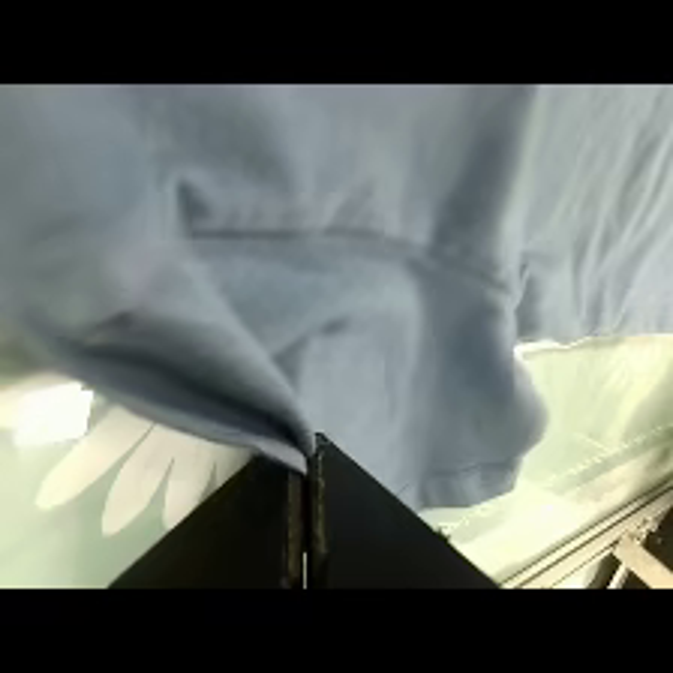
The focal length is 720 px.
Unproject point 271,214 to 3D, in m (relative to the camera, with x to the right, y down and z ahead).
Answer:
(-0.010, -0.033, 0.176)

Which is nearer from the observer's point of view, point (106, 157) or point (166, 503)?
point (106, 157)

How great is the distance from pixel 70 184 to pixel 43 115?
0.045ft

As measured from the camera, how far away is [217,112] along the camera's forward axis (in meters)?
0.153

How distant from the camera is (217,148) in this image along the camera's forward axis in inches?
6.21

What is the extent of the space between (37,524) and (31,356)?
0.148 ft

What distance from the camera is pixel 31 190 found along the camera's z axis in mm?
132

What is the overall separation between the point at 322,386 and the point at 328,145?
7.1 cm

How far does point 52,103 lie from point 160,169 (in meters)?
0.028

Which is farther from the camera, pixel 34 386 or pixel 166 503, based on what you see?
pixel 166 503

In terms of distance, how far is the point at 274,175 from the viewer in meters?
0.171

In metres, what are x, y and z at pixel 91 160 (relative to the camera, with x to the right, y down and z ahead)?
(-0.042, -0.036, 0.137)

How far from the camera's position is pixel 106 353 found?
0.512 feet

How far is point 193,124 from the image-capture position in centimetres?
15.1

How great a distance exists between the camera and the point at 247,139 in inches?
6.35

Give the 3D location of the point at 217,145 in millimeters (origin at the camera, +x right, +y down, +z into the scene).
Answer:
(-21, -44, 157)

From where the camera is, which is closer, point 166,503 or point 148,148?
point 148,148

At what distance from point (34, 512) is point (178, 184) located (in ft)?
0.266

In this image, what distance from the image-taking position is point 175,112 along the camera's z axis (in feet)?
0.483

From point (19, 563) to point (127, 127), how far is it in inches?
4.03

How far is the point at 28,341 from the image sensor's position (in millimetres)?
144
